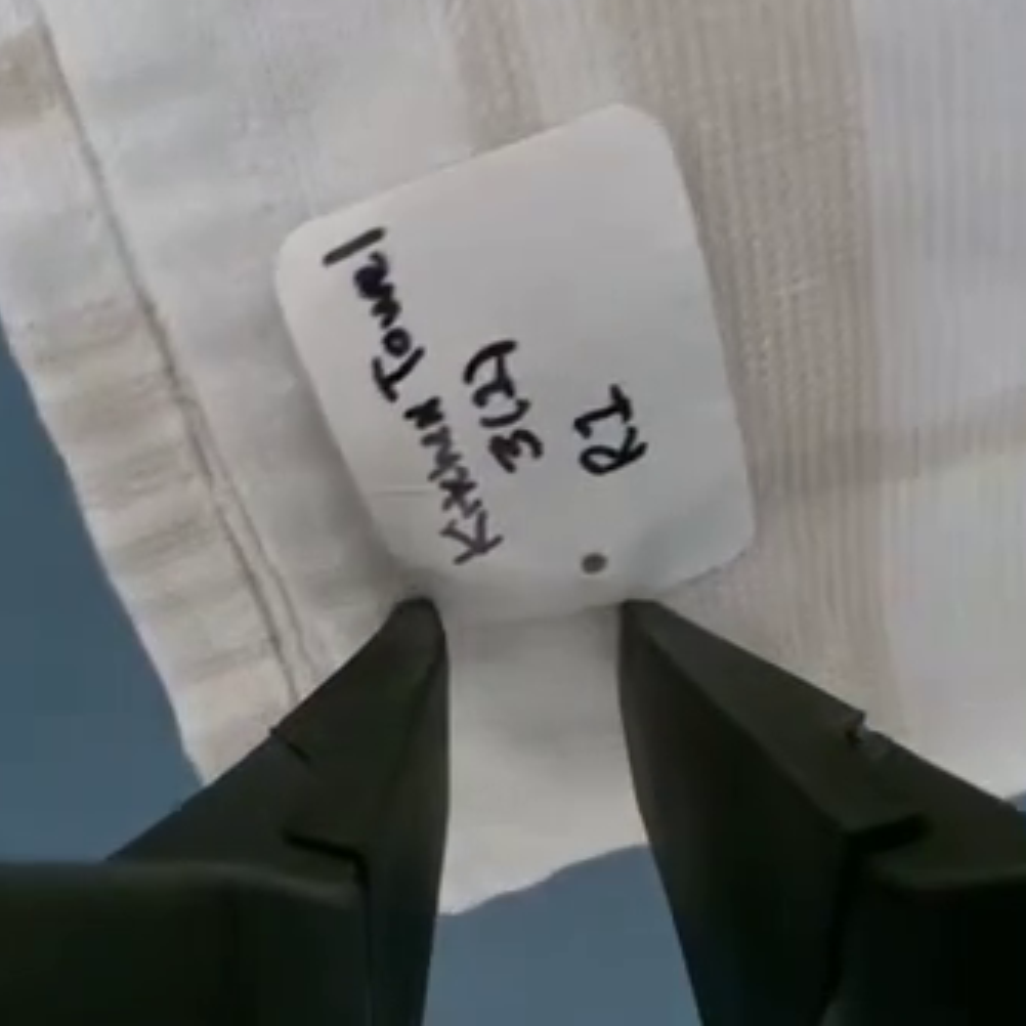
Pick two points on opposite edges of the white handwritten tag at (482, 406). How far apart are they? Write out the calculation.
True size ≈ 4.0 cm
Opposite edges: (345, 458), (713, 320)
Size in the image = √((713 - 345)² + (458 - 320)²) = 393 px
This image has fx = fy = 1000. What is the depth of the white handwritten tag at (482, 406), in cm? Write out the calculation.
Distance = focal length × true size / size in the image = 1000 × 4.0 / 393 = 10.2 cm
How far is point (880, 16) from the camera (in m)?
0.085
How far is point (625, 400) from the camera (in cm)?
10.3
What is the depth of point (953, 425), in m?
0.107
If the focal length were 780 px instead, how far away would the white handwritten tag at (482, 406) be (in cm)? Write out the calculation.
Distance = focal length × true size / size in the image = 780 × 4.0 / 393 = 7.9 cm
